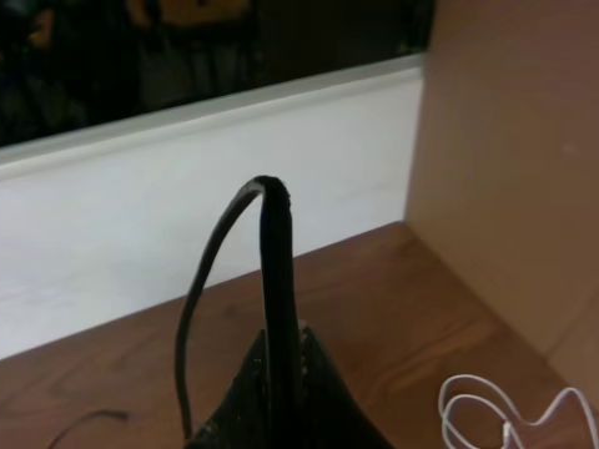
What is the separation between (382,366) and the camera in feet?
2.355

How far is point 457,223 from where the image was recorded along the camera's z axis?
0.827 metres

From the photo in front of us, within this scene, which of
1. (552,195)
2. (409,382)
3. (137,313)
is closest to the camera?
(552,195)

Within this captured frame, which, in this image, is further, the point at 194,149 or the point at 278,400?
the point at 194,149

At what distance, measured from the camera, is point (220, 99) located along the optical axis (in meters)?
0.666

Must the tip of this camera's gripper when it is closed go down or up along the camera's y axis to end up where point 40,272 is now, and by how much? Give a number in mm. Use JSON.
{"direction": "down", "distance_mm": 46}

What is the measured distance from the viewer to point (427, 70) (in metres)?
0.757

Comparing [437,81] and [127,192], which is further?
[437,81]

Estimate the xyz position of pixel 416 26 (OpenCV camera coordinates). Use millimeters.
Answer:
(210, -359, 741)

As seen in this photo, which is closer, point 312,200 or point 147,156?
point 147,156

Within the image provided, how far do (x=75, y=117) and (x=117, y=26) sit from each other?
0.486 ft

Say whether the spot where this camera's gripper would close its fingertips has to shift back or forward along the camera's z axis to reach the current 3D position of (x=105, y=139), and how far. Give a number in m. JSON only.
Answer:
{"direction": "forward", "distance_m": 0.487}

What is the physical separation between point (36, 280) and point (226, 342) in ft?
1.140

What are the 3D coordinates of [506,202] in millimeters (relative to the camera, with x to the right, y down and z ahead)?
(345, -37, 697)

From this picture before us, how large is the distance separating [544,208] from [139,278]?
0.694 meters

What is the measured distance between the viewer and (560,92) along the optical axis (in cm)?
54.6

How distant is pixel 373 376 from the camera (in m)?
0.704

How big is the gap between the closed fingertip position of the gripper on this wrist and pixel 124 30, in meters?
0.601

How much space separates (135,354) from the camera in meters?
0.748

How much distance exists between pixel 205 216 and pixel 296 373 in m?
0.684

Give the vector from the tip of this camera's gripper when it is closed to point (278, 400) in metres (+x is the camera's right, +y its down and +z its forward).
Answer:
(0.002, -0.006, -0.030)

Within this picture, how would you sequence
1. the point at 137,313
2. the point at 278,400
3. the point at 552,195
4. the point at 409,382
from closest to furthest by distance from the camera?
the point at 278,400
the point at 552,195
the point at 409,382
the point at 137,313

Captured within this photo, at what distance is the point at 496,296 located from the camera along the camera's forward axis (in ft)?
2.596

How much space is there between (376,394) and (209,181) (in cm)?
45.7

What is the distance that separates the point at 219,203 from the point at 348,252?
342 mm

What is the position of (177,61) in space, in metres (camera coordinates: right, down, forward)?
(-0.187, -0.249, 0.607)

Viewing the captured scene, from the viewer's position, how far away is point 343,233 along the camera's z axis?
93.7 centimetres
